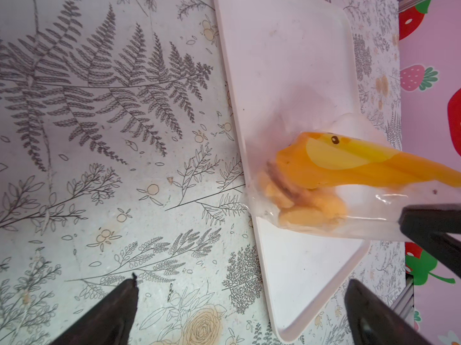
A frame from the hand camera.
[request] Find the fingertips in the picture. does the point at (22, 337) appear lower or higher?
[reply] In the picture, the point at (22, 337) appears lower than the fingertips.
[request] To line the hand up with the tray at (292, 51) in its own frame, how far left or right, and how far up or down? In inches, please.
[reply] It's 2.4 in right and 3.5 in up.
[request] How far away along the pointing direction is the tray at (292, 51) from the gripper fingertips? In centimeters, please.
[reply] 23.9 cm forward.
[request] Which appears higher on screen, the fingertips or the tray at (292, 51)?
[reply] The tray at (292, 51) is higher in the picture.
